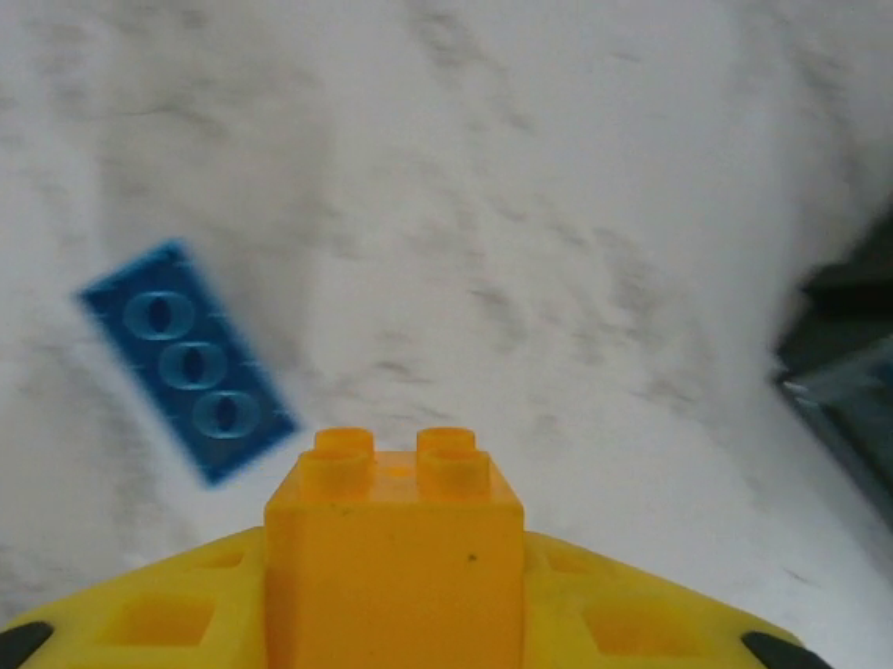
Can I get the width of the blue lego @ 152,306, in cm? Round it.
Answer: 3
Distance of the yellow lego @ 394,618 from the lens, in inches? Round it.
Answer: 3
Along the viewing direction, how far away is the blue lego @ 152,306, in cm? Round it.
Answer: 16
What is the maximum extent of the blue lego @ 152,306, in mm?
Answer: 61
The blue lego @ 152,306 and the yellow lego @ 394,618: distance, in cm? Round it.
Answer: 11
